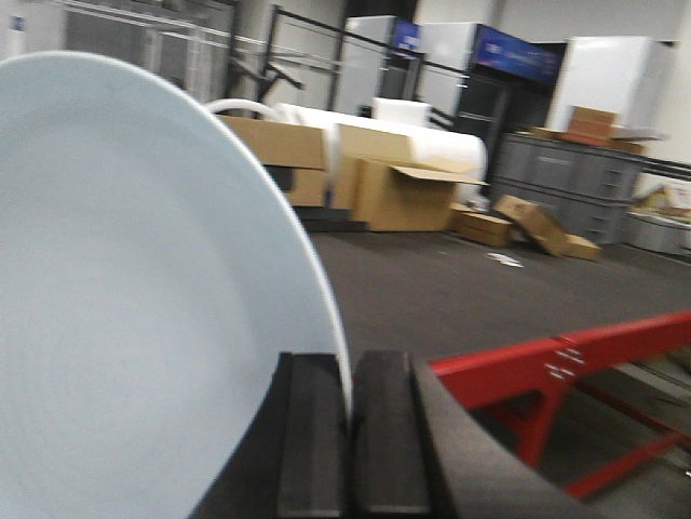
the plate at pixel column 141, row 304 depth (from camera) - 6.5 in.
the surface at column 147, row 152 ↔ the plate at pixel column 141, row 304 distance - 1.8 in.
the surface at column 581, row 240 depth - 91.0 in.
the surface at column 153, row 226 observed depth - 6.3 in.
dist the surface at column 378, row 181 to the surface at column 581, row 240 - 36.8 in.
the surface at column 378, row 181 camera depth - 81.5 in.
